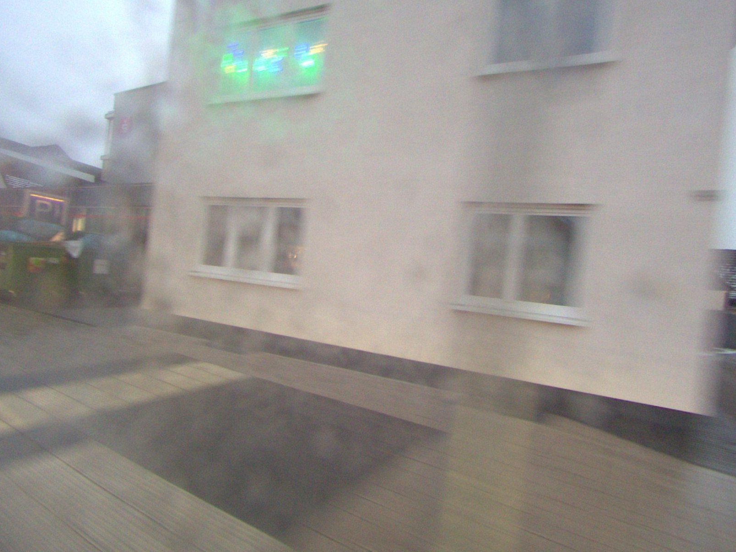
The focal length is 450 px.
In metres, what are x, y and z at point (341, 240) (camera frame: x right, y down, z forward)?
(-0.37, -0.48, 6.33)

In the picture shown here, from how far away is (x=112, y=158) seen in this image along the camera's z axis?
3120 cm

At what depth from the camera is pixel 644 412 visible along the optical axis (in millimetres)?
4553

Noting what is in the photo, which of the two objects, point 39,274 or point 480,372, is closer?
point 480,372

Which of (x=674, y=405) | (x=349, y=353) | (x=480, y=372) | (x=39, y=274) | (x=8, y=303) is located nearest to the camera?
(x=674, y=405)

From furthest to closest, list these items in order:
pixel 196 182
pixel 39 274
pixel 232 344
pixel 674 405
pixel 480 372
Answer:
pixel 39 274, pixel 196 182, pixel 232 344, pixel 480 372, pixel 674 405

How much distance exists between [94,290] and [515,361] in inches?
410

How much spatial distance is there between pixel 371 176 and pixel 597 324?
3288mm

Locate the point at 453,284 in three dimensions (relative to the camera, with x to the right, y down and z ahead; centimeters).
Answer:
(106, 10, 561)

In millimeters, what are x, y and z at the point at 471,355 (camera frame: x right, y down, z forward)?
(1241, 927, 5438)

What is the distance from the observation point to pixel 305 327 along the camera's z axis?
21.4 feet

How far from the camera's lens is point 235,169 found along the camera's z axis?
7.32 metres

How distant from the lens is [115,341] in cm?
677

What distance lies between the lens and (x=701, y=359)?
4411 millimetres

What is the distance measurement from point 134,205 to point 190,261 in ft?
50.7

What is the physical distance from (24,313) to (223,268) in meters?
4.16

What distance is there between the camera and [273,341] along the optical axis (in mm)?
6778

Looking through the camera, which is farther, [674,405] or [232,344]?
[232,344]

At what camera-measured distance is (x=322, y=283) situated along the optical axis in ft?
21.2

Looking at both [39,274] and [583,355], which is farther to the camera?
[39,274]

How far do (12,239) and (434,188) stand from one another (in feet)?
29.6

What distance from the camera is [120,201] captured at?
21180mm

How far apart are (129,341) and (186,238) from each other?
188 centimetres
